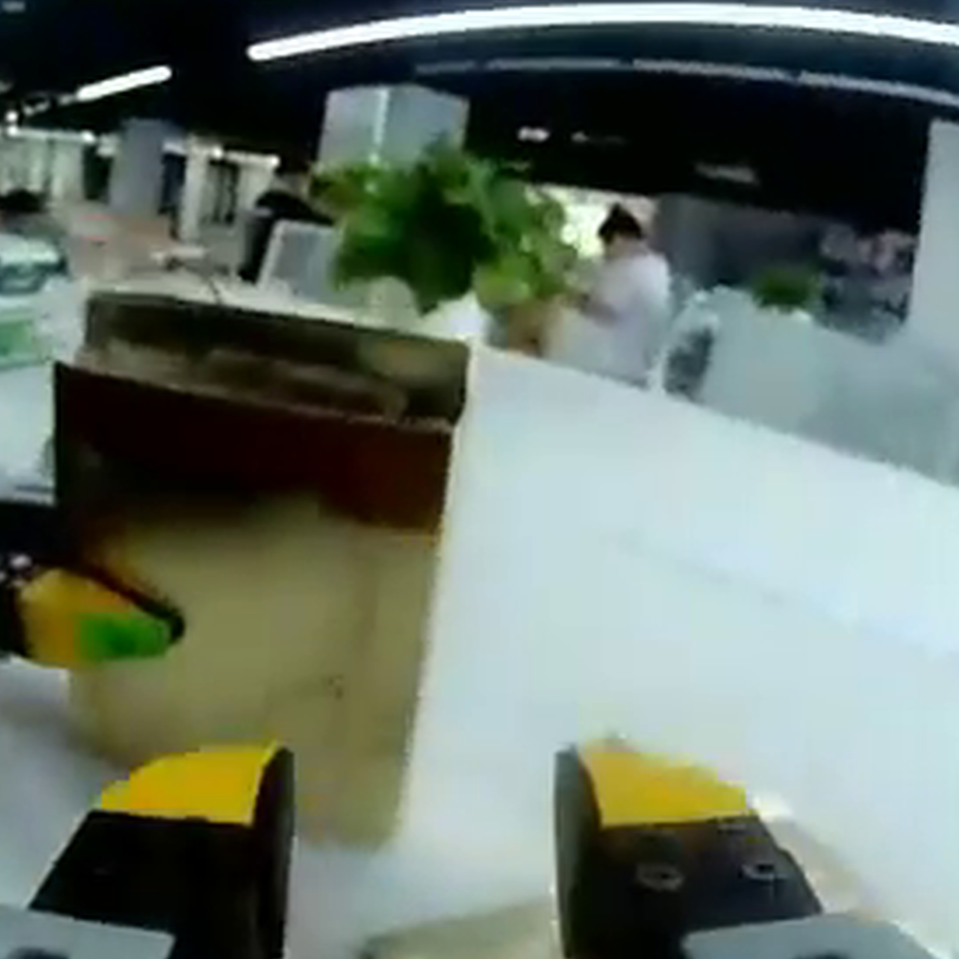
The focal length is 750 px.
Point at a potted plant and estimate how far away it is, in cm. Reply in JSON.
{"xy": [449, 225], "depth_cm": 92.1}
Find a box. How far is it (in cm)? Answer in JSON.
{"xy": [257, 460], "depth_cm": 20.3}
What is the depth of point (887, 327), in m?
4.433
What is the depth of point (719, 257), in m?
5.003
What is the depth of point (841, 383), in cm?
110.7
